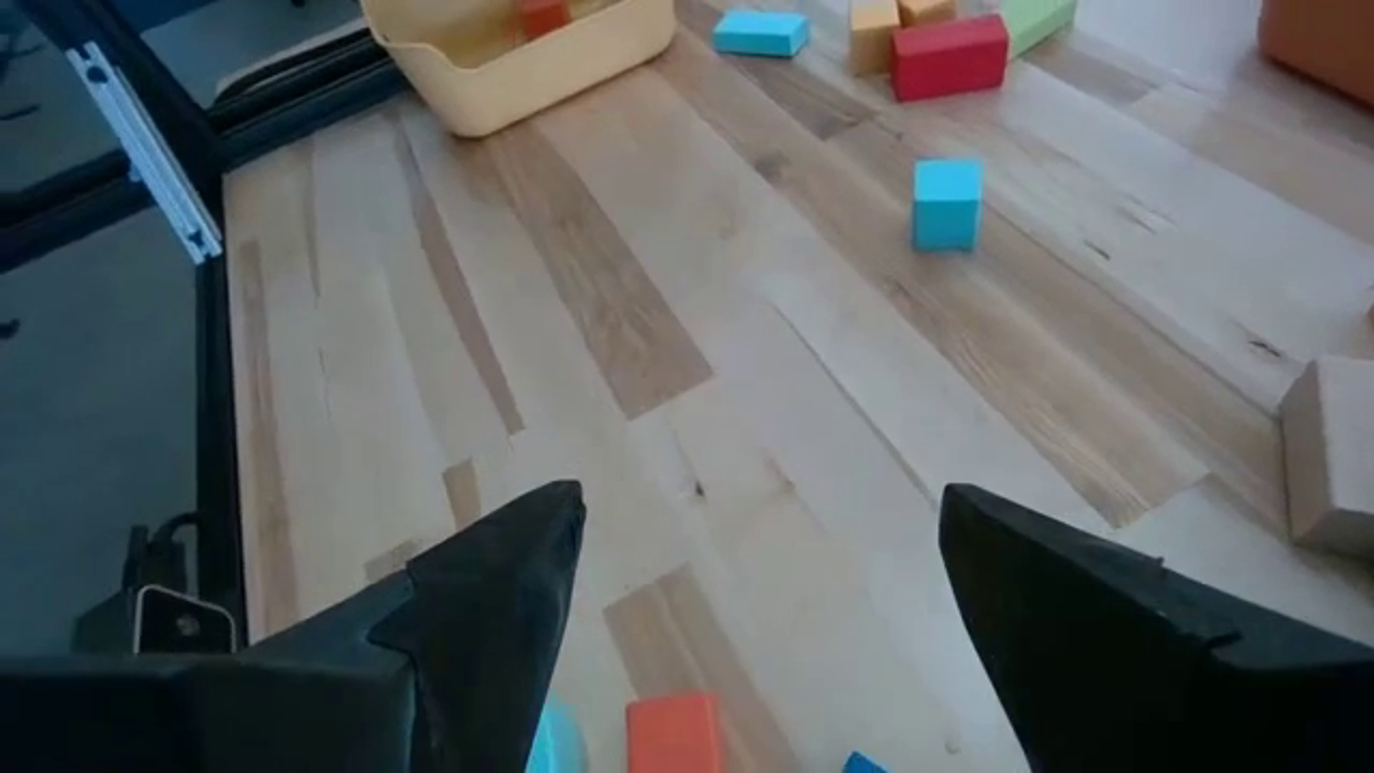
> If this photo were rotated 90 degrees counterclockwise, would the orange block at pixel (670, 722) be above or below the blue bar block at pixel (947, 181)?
Below.
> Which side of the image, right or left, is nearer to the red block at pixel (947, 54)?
Right.
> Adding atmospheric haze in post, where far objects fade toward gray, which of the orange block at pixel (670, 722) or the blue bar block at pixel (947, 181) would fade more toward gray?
The blue bar block.
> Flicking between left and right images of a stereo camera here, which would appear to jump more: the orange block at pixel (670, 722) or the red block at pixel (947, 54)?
The orange block.
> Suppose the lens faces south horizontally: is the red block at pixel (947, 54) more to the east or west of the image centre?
West.
